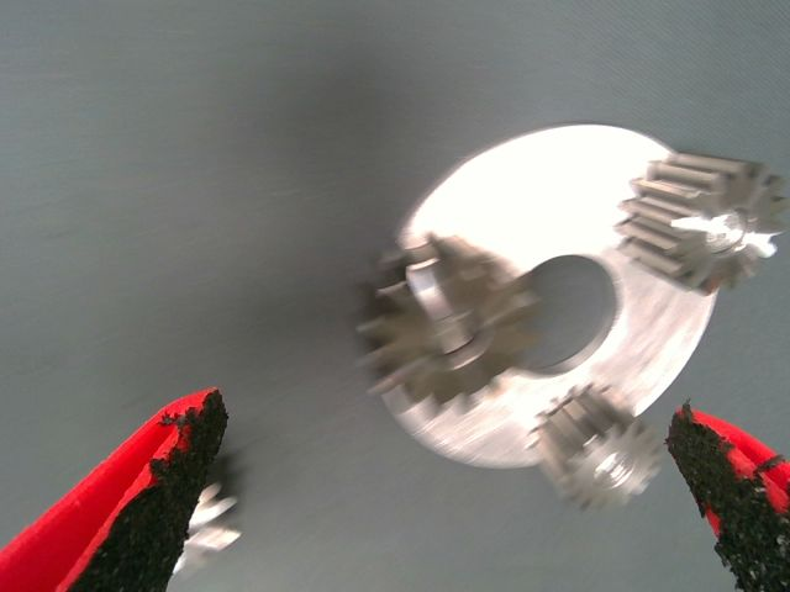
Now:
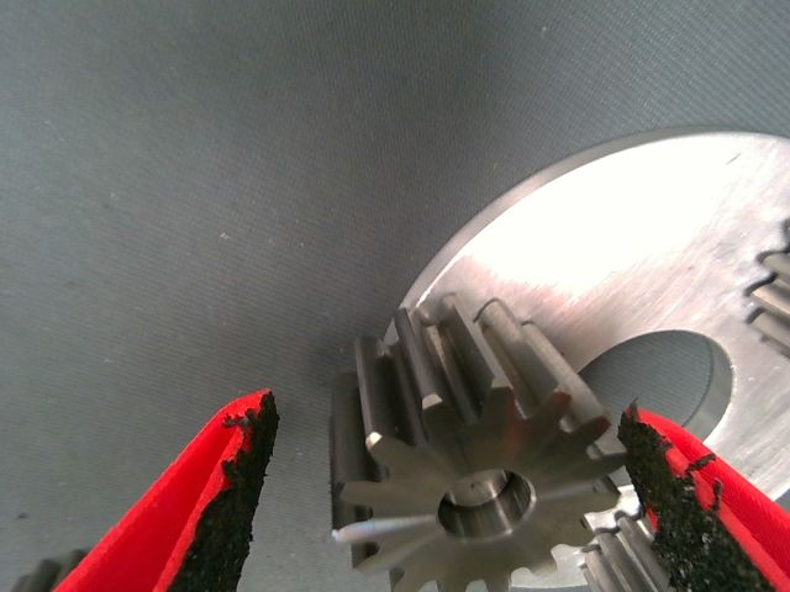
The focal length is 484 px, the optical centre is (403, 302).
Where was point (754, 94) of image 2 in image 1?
[611, 105]
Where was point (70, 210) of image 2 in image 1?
[175, 175]
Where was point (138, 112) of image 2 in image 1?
[225, 112]
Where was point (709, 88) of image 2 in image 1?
[582, 101]
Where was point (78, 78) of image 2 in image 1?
[190, 91]
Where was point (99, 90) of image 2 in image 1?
[202, 98]
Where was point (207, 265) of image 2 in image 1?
[261, 215]
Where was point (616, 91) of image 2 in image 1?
[524, 102]
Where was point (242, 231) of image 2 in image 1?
[285, 191]
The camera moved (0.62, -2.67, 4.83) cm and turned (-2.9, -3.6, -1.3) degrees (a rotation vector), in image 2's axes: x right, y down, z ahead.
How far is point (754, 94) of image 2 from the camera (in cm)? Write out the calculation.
Same point in image 1: (611, 105)
Lens distortion: small
Without the rotation = (611, 105) rotated by (2.9, 3.6, 1.3) degrees = (658, 75)
Disparity in x = 658 − 754 = -96 px
Pixels from centre = 658 − 403 = 255 px
Depth = (focal length × move right − pixels from centre × move ahead) ÷ disparity = (484 × 0.62 − 255 × 4.83) ÷ (-96) = (300.08 − 1231.65) ÷ (-96) = -931.57 ÷ (-96) = 9.7 cm
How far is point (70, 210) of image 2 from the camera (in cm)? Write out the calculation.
Same point in image 1: (175, 175)
Lens distortion: small
Without the rotation = (175, 175) rotated by (2.9, 3.6, 1.3) degrees = (211, 147)
Disparity in x = 211 − 70 = 141 px
Pixels from centre = 211 − 403 = -192 px
Depth = (focal length × move right − pixels from centre × move ahead) ÷ disparity = (484 × 0.62 − (-192) × 4.83) ÷ 141 = (300.08 − (-927.36)) ÷ 141 = 1227.44 ÷ 141 = 8.7 cm
